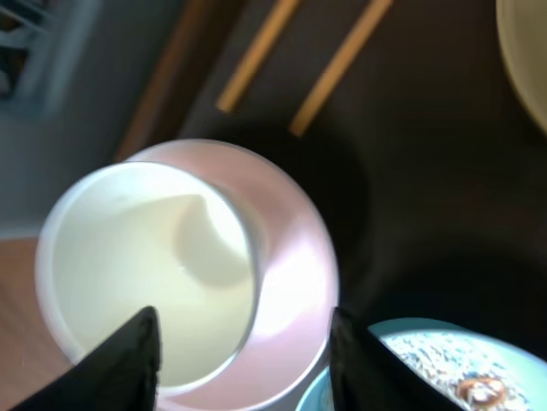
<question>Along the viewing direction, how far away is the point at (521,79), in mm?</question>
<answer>172 millimeters</answer>
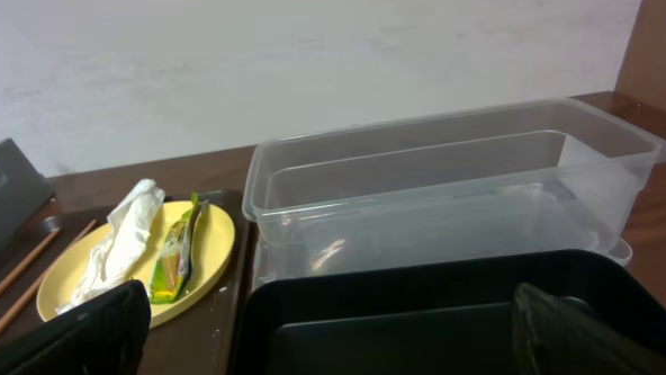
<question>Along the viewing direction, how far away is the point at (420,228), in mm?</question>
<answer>272 millimeters</answer>
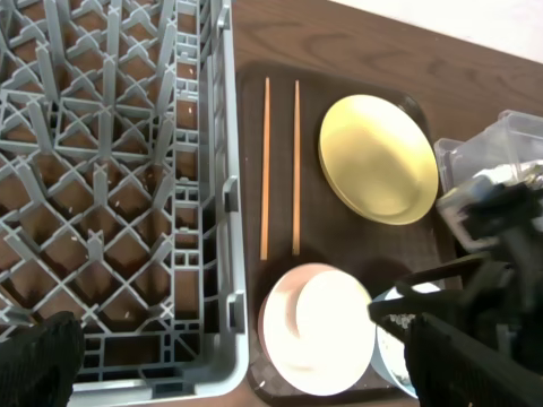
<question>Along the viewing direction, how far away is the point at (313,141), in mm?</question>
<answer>480 millimeters</answer>
